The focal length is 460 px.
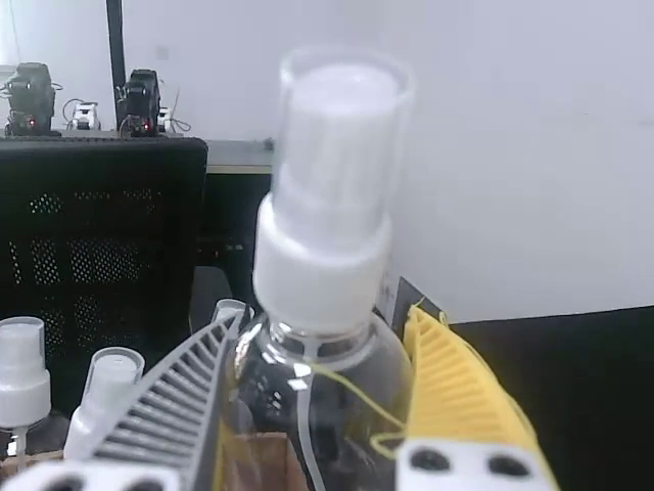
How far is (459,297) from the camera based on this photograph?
119.7 centimetres

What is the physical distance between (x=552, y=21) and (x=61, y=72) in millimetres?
1423

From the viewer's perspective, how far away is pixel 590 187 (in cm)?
78.2

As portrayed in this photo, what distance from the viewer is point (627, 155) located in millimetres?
710

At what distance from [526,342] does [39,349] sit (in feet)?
1.56

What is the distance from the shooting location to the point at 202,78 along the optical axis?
1.54m

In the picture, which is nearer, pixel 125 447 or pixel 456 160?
pixel 125 447

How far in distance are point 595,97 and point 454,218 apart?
47.8cm

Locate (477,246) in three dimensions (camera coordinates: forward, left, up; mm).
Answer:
(1103, -386, -16)

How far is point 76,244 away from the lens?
448mm

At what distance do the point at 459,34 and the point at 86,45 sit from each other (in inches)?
45.21

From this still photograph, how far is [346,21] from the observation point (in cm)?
144.8

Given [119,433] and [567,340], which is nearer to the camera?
[119,433]

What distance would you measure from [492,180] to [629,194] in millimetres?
334

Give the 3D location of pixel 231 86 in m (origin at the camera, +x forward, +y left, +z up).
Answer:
(1.554, 0.279, 0.510)

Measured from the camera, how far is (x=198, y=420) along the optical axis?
87 millimetres

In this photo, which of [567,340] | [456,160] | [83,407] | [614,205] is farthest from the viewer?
[456,160]

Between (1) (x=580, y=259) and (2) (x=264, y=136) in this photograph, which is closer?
(1) (x=580, y=259)

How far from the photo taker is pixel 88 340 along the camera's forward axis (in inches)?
18.99

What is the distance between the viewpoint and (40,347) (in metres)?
0.19

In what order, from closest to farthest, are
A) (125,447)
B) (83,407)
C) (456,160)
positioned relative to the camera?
(125,447)
(83,407)
(456,160)

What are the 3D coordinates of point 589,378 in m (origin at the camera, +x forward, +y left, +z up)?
(0.461, -0.271, -0.138)

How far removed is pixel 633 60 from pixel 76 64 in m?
1.52
